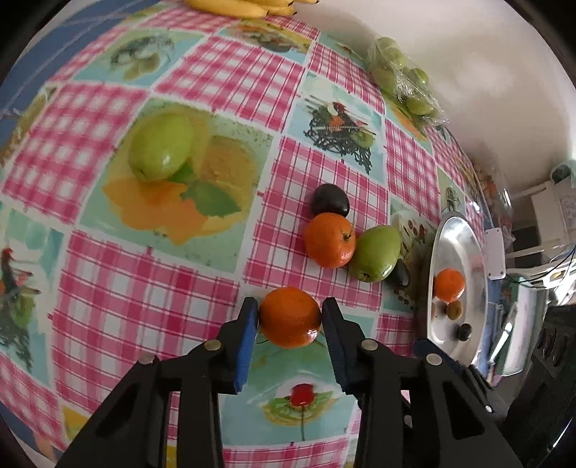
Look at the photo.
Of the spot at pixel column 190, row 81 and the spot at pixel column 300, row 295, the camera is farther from the spot at pixel column 190, row 81.
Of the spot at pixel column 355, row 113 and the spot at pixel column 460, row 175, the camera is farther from the spot at pixel column 460, row 175.
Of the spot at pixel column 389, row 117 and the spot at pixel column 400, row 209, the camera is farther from the spot at pixel column 389, row 117.
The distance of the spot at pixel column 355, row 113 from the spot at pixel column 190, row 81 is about 18.0 centimeters.
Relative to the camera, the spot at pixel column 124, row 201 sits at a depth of 11.0 centimeters.
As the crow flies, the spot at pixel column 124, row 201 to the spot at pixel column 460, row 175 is 52.2 centimeters.
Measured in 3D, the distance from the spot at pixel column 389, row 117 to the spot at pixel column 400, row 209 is 14.5 centimeters.
